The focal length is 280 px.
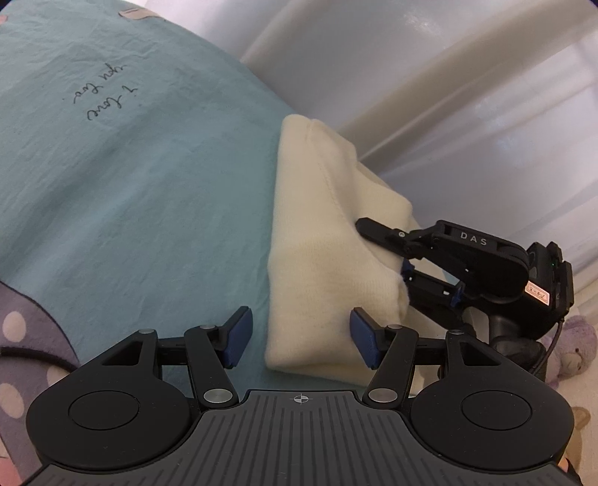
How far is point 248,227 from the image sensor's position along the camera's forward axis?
0.658 feet

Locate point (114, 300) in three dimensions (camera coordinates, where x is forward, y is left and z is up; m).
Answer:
(0.115, 0.091, -0.027)

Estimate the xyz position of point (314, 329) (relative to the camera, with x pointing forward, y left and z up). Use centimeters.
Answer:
(15.0, -0.8, -4.6)

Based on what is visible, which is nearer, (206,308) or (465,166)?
(206,308)

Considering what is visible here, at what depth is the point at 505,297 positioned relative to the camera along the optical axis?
17.0 cm

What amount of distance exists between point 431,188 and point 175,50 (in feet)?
1.57

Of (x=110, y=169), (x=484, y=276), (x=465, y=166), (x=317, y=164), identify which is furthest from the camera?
(x=465, y=166)

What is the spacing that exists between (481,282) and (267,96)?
318 millimetres

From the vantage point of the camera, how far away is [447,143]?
1.354 ft

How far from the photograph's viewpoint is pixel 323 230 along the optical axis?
181mm

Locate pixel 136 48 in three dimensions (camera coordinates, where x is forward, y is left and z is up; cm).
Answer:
(20.2, 17.0, 20.8)

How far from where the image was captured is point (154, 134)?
180mm

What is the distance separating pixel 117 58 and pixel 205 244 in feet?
0.69

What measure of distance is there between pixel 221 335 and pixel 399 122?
382 mm

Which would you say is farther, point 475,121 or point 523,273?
point 475,121

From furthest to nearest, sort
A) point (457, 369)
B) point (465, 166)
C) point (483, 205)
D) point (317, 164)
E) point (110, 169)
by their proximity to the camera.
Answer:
point (483, 205), point (465, 166), point (317, 164), point (110, 169), point (457, 369)

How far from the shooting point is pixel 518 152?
385 millimetres

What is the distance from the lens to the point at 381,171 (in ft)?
1.56

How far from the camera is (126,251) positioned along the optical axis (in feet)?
0.43

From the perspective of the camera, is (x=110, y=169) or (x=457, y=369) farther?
(x=110, y=169)

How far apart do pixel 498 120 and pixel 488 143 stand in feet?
0.16

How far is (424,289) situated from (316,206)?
0.12m

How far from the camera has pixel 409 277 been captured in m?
0.23
